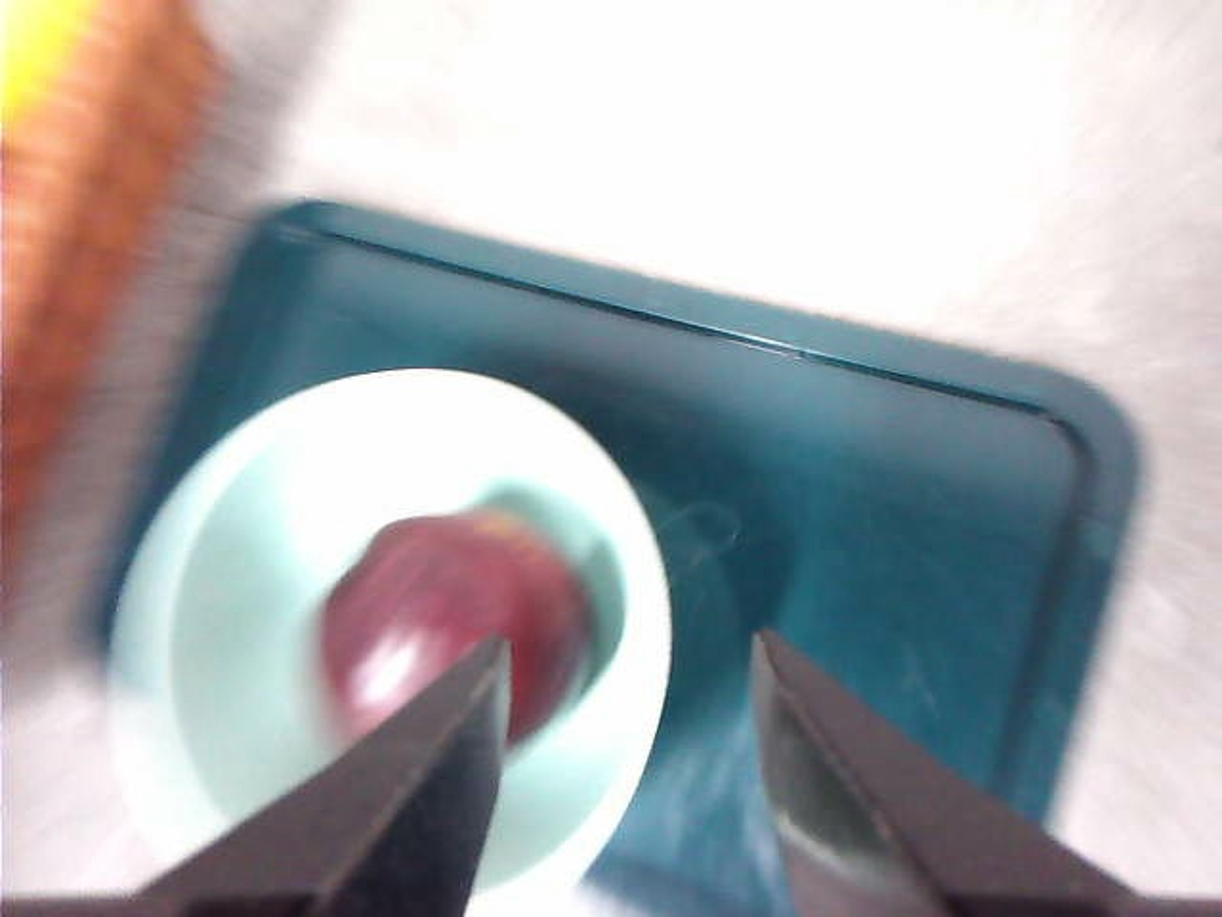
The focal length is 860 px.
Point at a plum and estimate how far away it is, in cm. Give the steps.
Location: (447, 621)
Opposite edges: (322, 616), (588, 635)
Size in the image = √((588 − 322)² + (635 − 616)²) = 267 px
True size ≈ 6.0 cm
Depth = focal length × true size / size in the image = 860 × 6.0 / 267 = 19.3 cm
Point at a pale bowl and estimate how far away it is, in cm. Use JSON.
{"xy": [231, 574], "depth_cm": 20.9}
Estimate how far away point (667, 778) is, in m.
0.216
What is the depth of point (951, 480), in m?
0.214
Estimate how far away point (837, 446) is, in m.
0.223
